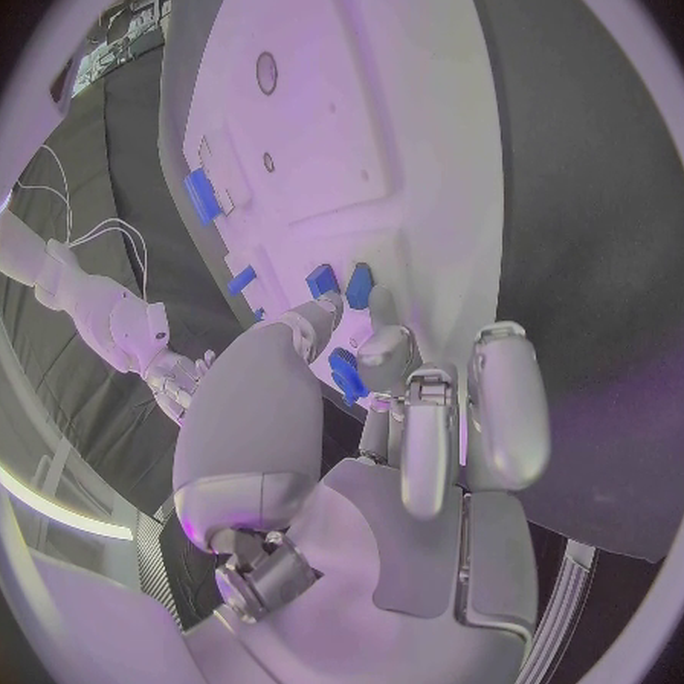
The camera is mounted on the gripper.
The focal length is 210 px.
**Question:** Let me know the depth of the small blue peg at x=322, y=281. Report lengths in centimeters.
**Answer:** 14.6

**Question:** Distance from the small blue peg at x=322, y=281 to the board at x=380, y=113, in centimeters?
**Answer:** 9.4

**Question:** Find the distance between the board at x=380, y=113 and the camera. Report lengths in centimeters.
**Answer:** 6.9

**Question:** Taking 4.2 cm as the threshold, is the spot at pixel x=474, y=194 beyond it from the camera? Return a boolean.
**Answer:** true

